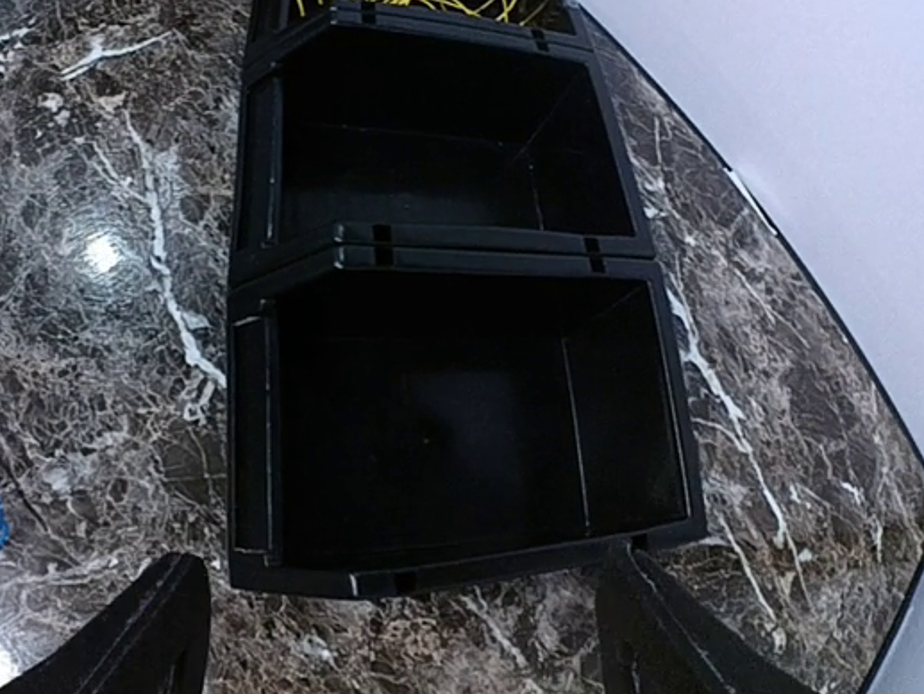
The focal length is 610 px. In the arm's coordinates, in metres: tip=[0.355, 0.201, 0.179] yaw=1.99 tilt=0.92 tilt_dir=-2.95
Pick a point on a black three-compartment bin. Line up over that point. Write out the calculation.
Black three-compartment bin: pixel (460, 414)
Where the gripper would land: (317, 566)
Error right in the picture ≈ 0.074 m
Error up in the picture ≈ 0.069 m
Picture right, in the arm's axes = (cos(yaw), sin(yaw)) = (cos(1.99), sin(1.99)) = (-0.407, 0.913)
Picture up, in the arm's axes = (-sin(yaw), cos(yaw)) = (-0.913, -0.407)
Move = error right × picture right + error up × picture up = 0.074 × (-0.407, 0.913) + 0.069 × (-0.913, -0.407) = (-0.093, 0.039) m
New position = tip + move = (0.355, 0.201) + (-0.093, 0.039) = (0.262, 0.240) m
Distance to move = √((-0.093)² + 0.039²) = 0.101 m
Lined up to begin with (within 0.02 m)? 0.101 ≥ 0.02, so no
